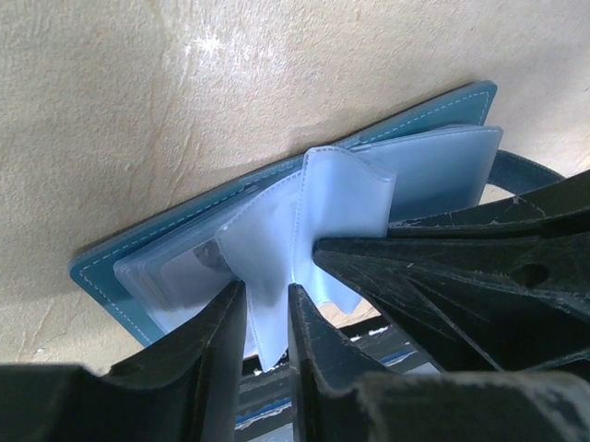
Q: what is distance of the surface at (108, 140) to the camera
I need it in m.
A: 0.098 metres
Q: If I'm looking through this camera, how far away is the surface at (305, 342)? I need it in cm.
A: 8.7 centimetres
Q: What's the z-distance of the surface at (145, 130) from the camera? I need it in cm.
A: 10.0 centimetres
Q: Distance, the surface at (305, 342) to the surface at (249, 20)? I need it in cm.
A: 7.6 centimetres
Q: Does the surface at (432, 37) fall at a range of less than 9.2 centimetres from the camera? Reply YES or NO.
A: NO
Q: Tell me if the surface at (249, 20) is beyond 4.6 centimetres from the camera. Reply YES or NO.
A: YES
